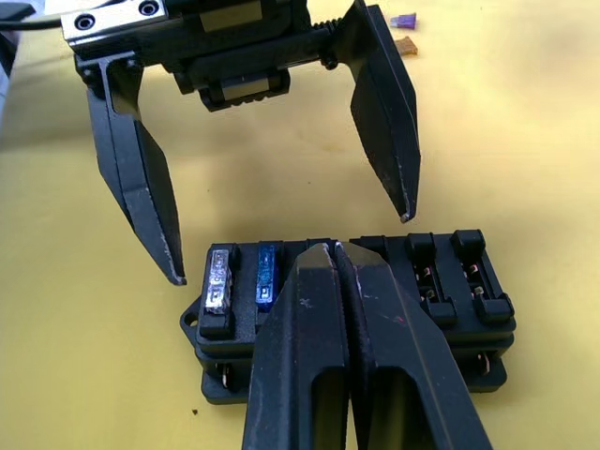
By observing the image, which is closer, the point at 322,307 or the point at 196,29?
the point at 322,307

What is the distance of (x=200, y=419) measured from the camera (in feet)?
0.395

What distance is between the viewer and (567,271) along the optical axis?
0.149 m

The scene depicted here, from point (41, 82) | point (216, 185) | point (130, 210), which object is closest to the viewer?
point (130, 210)

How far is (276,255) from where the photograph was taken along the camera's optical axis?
0.411 feet

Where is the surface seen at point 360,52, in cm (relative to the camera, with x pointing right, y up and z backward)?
(2.3, 6.2, -13.6)

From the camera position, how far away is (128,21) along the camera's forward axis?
115mm

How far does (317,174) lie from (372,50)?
0.071 metres

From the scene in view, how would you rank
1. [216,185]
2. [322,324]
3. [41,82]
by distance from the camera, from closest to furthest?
1. [322,324]
2. [216,185]
3. [41,82]

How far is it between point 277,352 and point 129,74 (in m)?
0.111

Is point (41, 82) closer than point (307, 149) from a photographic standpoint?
No

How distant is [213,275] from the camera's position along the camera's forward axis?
0.393 feet

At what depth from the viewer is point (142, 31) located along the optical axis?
118 millimetres

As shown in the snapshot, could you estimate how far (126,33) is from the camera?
0.383 ft

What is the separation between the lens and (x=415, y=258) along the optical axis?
0.419 feet

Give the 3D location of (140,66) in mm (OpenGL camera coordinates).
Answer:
(-54, 53, -126)

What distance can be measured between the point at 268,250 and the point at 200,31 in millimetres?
77

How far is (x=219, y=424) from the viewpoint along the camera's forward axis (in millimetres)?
120

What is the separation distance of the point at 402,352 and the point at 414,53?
25.4cm

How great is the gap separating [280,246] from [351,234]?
4.5 centimetres

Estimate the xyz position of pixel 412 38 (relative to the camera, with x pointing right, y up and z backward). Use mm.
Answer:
(85, 137, -277)
